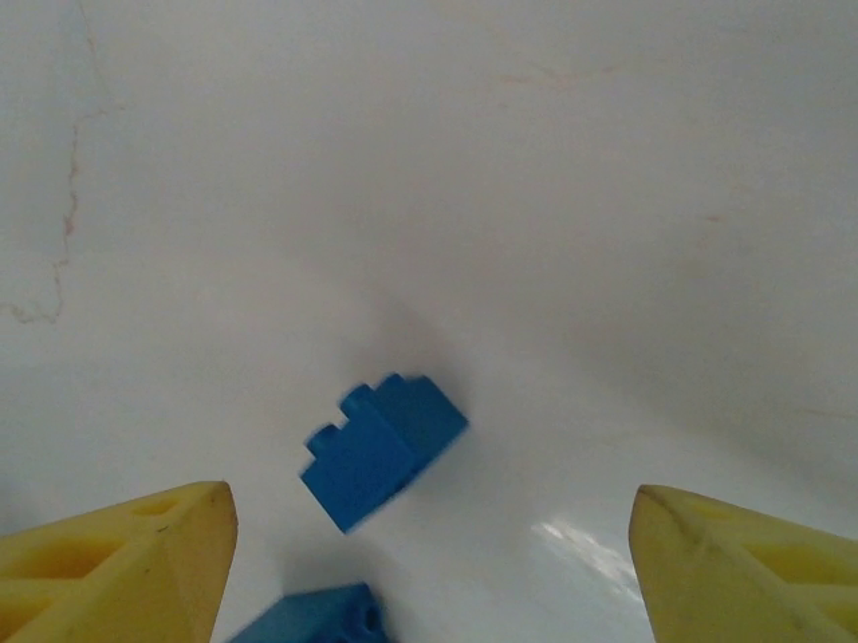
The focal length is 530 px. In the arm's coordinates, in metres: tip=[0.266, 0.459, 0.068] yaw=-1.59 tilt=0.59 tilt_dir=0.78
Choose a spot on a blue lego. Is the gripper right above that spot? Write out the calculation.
Blue lego: pixel (400, 425)
Going straight down, the gripper lands at: (517, 436)
Gap right in the image ≈ -0.020 m
Gap up in the image ≈ 0.008 m
Image right, in the arm's axes = (cos(yaw), sin(yaw)) = (cos(-1.59), sin(-1.59)) = (-0.019, -1.000)
Image up, in the arm's axes = (-sin(yaw), cos(yaw)) = (1.000, -0.019)
Move = gap right * image right + gap up * image up = -0.020 * (-0.019, -1.000) + 0.008 * (1.000, -0.019) = (0.008, 0.020) m
Target = tip + move = (0.266, 0.459) + (0.008, 0.020) = (0.274, 0.479) m
Length of the move = sqrt(0.008^2 + 0.020^2) = 0.022 m
Lined up (within 0.02 m)? 0.022 >= 0.02, so no
